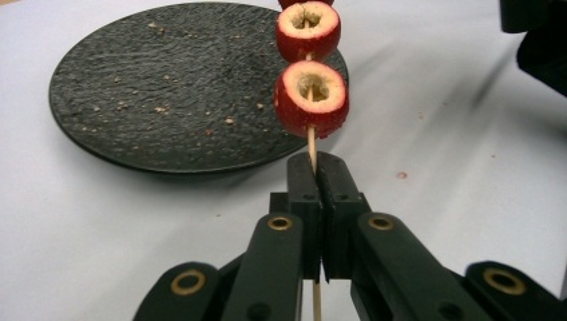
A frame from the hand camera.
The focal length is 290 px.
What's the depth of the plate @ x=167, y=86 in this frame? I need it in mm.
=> 217 mm
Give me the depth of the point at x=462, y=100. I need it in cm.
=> 24.5 cm
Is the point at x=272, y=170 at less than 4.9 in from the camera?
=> No
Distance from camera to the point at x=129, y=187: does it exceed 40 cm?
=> No
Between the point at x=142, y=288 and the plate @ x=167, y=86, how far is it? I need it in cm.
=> 14.2 cm
